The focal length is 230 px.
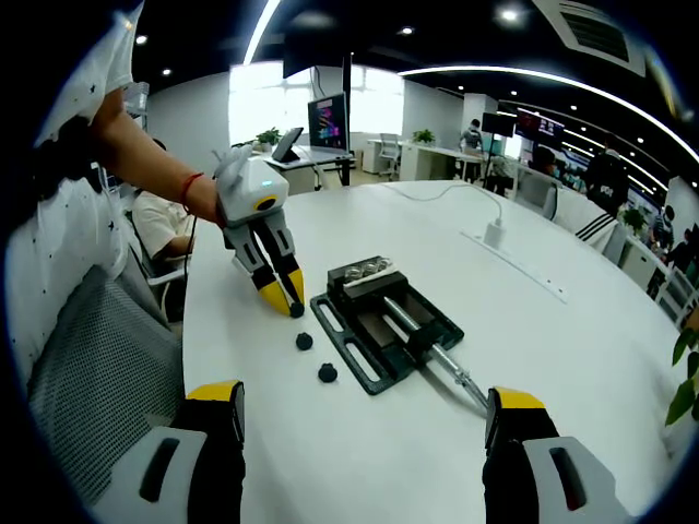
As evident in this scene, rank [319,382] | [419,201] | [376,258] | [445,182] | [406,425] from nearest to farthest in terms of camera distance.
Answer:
[406,425], [319,382], [376,258], [419,201], [445,182]

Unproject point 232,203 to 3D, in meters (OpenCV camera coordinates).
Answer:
(-0.131, -0.075, 0.204)

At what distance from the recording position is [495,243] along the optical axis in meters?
0.438

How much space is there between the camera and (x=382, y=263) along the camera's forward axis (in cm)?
28.8

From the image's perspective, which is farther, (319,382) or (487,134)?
(487,134)

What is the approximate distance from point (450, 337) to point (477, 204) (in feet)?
2.189

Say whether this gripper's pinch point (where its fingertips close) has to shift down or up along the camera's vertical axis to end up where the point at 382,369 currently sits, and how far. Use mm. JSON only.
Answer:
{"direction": "down", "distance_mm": 29}

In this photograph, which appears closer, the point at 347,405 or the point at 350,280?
the point at 347,405

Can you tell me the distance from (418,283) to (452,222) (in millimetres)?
302

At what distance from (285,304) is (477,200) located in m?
0.816

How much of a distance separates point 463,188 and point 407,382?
96.8cm

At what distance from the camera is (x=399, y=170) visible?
12.274 feet

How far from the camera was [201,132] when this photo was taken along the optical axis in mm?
2678

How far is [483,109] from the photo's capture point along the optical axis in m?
3.557

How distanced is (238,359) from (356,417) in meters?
0.140

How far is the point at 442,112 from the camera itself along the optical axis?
4.401 metres

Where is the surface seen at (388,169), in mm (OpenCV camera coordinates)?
(550, -2027, 4036)

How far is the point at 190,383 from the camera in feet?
0.597

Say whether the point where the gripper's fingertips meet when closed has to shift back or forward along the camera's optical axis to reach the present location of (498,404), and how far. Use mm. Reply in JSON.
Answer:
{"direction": "back", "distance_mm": 45}

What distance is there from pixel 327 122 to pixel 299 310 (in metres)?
0.811

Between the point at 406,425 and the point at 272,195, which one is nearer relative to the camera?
the point at 406,425

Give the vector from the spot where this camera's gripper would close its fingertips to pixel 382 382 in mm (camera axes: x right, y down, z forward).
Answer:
(18, 38, 77)

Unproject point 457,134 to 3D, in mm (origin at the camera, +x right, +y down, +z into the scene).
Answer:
(2592, -3765, 4907)

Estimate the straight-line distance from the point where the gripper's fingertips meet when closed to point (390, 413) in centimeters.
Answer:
8.8

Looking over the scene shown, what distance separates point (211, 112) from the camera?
2.575m

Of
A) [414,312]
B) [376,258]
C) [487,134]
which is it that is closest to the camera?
[414,312]

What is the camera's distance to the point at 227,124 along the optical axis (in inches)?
112.69
